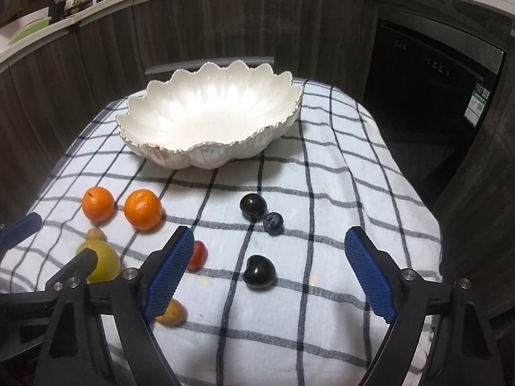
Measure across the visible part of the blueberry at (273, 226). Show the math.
Physical size ≈ 2.3 cm
Edge pixels: (273, 212), (273, 235)
Size in the image = 235 - 212 = 23 px
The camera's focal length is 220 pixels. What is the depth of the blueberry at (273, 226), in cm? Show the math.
Depth = focal length · physical size / size in the image = 220 · 2.3 / 23 = 22.0 cm
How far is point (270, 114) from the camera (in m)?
0.357
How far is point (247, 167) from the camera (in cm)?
28.8
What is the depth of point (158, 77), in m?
0.863
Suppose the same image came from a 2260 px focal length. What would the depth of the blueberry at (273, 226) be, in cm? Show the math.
Depth = focal length · physical size / size in the image = 2260 · 2.3 / 23 = 226.0 cm
